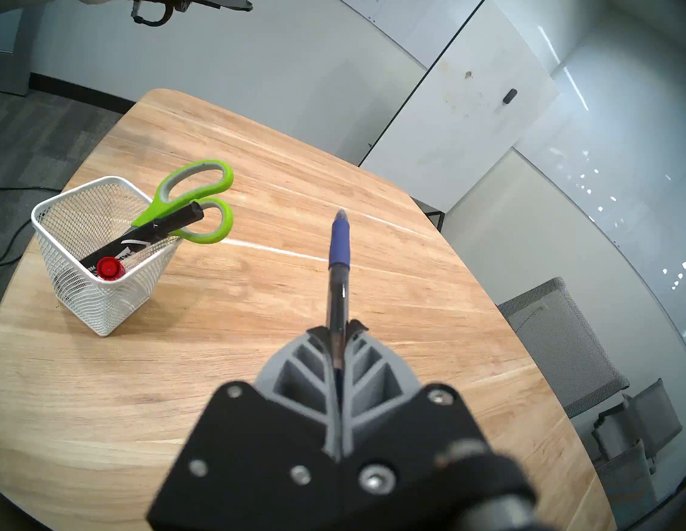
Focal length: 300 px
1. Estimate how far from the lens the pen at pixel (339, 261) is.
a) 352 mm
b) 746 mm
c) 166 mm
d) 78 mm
c
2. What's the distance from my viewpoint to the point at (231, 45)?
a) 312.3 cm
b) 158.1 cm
b
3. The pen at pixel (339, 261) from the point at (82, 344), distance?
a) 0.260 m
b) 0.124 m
a
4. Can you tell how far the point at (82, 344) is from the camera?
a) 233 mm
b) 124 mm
a
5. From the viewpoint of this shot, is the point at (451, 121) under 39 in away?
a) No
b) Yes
a
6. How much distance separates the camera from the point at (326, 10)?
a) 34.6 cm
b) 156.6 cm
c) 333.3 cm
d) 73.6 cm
b
